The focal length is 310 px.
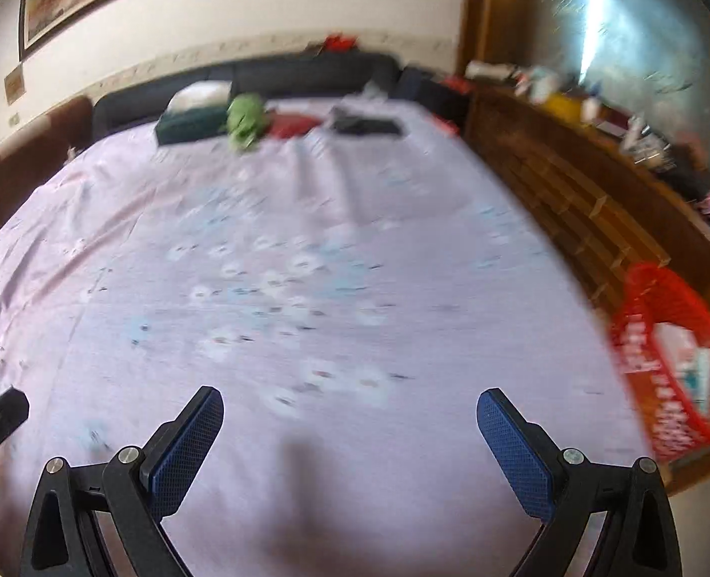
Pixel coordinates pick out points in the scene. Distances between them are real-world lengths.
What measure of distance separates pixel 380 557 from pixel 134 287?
249 mm

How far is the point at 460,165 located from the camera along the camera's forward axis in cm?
38.4

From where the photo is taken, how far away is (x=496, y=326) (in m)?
0.194

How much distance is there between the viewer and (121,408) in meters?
0.135

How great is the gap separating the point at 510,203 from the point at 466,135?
3.608 feet

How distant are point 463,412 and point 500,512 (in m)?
0.061

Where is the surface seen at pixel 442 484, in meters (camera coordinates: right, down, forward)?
(0.043, 0.095, 0.124)

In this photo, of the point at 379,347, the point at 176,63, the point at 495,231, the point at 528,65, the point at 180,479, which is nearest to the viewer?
the point at 180,479

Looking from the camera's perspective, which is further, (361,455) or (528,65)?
(528,65)

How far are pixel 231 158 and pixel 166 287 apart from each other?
0.827ft

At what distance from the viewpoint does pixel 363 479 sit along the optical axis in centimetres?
12.6

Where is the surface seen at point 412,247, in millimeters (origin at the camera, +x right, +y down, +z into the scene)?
(47, -34, 249)

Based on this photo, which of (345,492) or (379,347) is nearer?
(345,492)

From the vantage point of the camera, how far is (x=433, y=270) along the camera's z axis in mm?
230

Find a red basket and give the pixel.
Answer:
(675, 356)

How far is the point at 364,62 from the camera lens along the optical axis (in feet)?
4.054

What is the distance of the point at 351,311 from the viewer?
19.9cm

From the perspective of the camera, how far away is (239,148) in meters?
0.396
